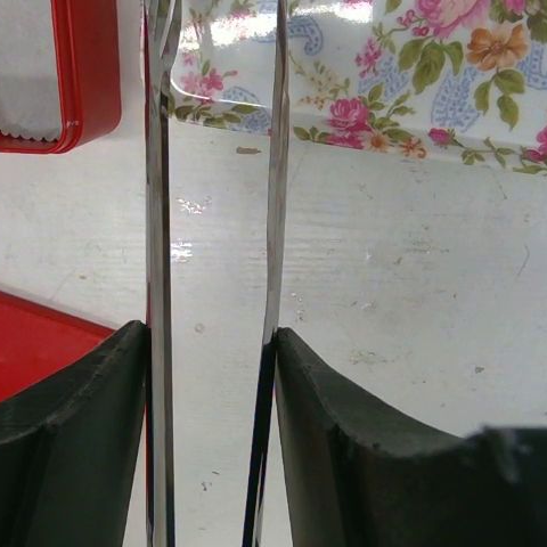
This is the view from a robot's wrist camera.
Q: To put the red box located at column 83, row 125 at the image centre by sliding the object itself, should it move left or right?
(A) left (B) right
A: B
Q: To push the flowered tray located at column 527, row 86 off the farther of the photo's left and right edges, which side of it do I poke, right or left?
(A) left (B) right
A: B
